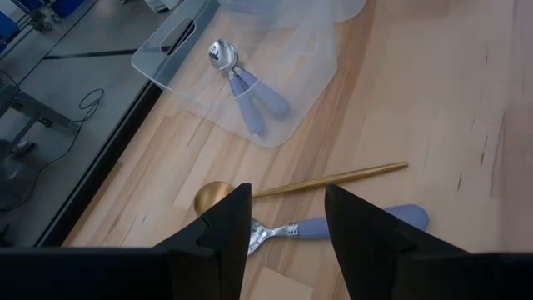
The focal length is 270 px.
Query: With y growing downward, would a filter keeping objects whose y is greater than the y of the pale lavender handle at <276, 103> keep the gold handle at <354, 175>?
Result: yes
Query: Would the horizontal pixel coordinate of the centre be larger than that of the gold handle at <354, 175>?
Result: no
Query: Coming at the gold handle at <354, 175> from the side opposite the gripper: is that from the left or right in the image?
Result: right
